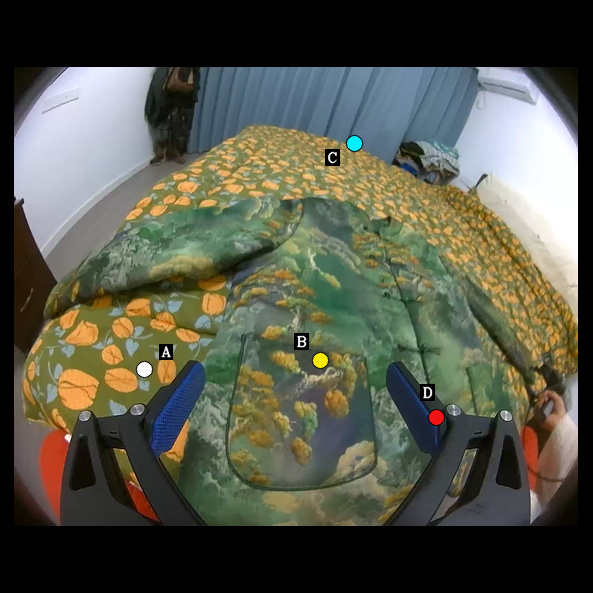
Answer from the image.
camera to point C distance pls 1.767 m
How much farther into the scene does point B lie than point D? 0.165 m
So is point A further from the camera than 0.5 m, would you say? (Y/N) N
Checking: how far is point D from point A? 0.267 m
